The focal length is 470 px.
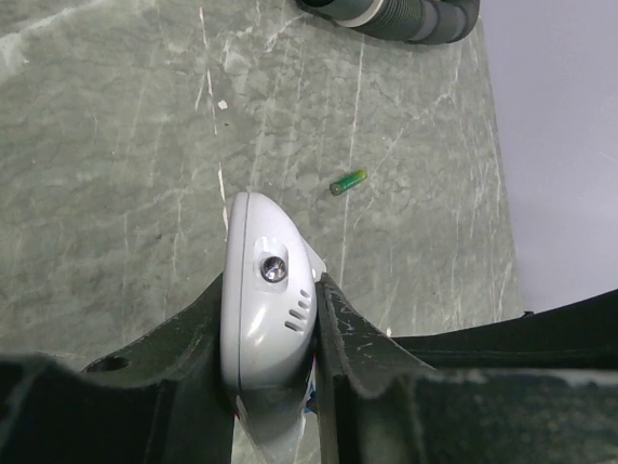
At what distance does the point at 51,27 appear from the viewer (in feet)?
0.693

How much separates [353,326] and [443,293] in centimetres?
44.0

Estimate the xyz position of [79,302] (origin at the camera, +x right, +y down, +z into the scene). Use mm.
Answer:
(-104, 32, 209)

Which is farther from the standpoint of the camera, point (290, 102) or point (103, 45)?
point (290, 102)

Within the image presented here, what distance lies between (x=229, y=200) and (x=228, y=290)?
19.8 cm

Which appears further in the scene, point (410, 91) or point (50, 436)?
point (410, 91)

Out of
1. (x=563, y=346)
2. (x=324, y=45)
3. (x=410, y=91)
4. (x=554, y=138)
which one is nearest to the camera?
(x=563, y=346)

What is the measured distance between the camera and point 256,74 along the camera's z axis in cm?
31.9

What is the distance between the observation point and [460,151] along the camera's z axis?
607 millimetres

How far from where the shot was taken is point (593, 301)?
147mm

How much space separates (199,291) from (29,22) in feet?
0.505

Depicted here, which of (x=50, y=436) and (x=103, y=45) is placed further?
(x=103, y=45)

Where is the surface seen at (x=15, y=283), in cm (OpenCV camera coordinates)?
(-12.1, 2.1, 19.0)

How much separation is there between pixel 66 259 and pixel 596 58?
76.6 centimetres

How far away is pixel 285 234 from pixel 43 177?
0.151 meters

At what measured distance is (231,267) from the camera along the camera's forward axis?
0.315 feet

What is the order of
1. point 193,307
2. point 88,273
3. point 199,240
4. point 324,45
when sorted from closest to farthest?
point 193,307, point 88,273, point 199,240, point 324,45

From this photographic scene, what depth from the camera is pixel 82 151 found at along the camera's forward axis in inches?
8.56

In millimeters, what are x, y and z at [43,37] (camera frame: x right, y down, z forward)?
(-122, -89, 209)

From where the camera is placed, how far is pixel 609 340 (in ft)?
0.448

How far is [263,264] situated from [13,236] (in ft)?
0.483

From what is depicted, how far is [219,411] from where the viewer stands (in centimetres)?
9.7

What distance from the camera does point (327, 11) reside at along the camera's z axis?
1.167 ft
